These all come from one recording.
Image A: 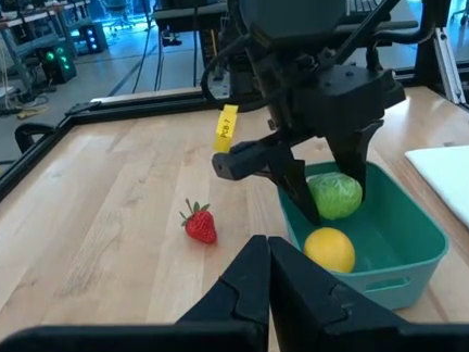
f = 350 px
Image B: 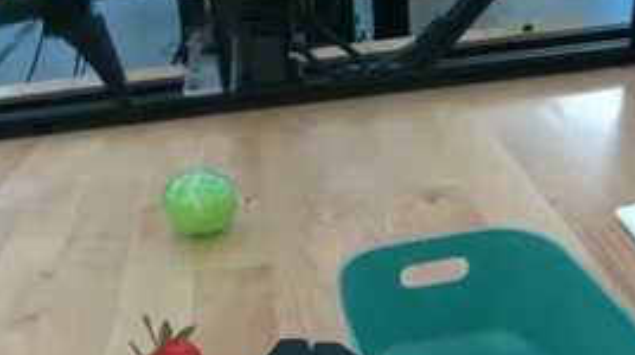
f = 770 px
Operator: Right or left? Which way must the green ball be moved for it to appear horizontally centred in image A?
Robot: left
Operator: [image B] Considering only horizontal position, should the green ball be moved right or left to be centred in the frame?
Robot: right
